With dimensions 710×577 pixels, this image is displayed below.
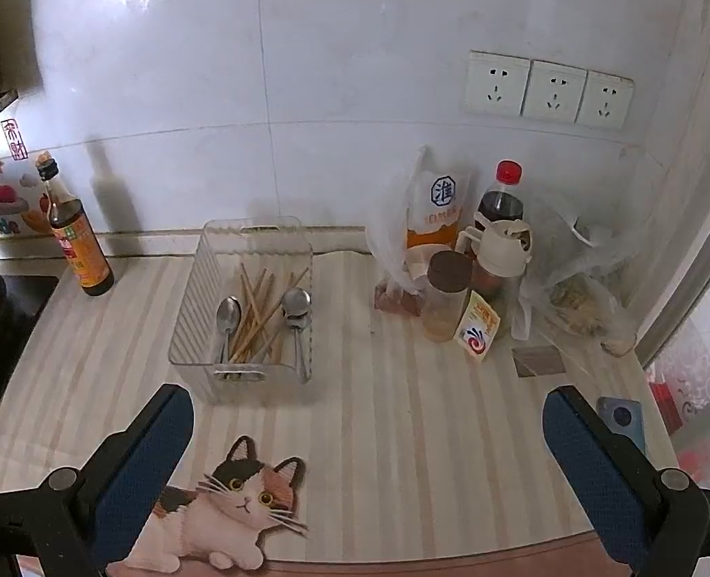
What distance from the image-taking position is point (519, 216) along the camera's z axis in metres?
0.523

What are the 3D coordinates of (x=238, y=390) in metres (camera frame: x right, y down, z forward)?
(-0.133, 0.117, 0.464)

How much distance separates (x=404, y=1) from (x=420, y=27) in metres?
0.040

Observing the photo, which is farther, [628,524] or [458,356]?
[458,356]

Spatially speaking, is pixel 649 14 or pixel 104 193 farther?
pixel 104 193

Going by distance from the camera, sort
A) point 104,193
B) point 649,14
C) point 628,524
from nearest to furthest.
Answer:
1. point 628,524
2. point 649,14
3. point 104,193

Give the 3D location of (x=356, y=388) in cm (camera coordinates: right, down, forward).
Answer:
(0.2, 12.7, 52.7)

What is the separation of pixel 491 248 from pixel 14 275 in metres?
0.876

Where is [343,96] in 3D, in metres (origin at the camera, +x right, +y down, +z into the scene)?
(-0.016, -0.252, 0.518)

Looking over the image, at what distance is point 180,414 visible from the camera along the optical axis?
101 millimetres

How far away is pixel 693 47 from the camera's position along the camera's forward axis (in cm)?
37.9

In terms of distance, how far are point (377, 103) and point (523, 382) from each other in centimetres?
42.2

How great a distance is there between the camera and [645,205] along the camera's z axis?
1.861 ft

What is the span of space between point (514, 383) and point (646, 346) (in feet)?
1.070

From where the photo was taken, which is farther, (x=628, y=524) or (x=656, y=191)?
(x=656, y=191)

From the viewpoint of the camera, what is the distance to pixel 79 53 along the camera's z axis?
43.4 centimetres

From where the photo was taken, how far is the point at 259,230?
67.8 cm

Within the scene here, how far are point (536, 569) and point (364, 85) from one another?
2.035ft

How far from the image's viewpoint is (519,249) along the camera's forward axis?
46.4cm

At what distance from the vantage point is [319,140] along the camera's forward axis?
22.27 inches

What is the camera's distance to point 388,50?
470mm

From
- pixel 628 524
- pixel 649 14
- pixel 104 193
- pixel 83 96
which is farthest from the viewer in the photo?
pixel 104 193

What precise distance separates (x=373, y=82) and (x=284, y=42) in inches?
5.07
